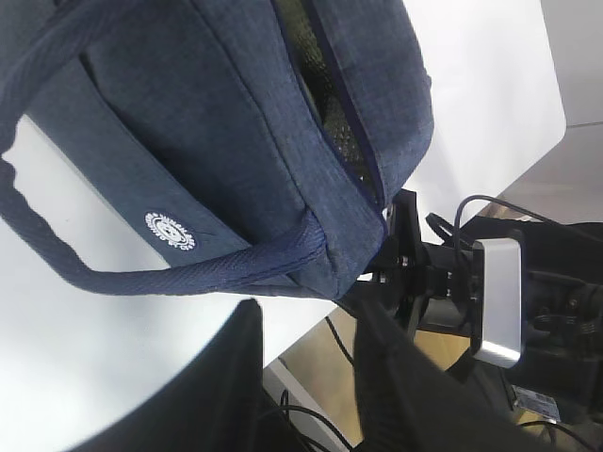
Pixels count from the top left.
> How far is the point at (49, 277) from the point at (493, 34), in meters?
My estimate is 0.558 m.
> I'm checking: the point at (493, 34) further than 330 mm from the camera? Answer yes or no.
yes
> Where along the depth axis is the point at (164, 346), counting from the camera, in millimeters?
Estimated at 353 mm.
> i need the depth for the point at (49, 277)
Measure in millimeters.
That's 305 mm.
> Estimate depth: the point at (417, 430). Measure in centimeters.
6.6 cm from the camera.
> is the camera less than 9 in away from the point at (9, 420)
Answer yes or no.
no
